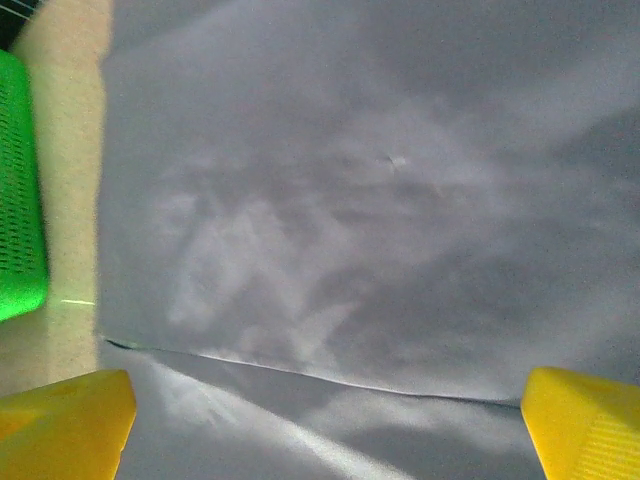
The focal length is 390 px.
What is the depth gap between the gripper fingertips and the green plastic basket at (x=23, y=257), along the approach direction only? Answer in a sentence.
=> The remaining forward travel before the fingers are even with the green plastic basket is 286 millimeters.
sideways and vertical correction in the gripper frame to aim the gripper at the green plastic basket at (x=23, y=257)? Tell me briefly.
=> Shift 313 millimeters to the left and 119 millimeters down.
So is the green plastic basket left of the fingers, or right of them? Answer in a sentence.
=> In this image, the green plastic basket sits on the gripper's left.
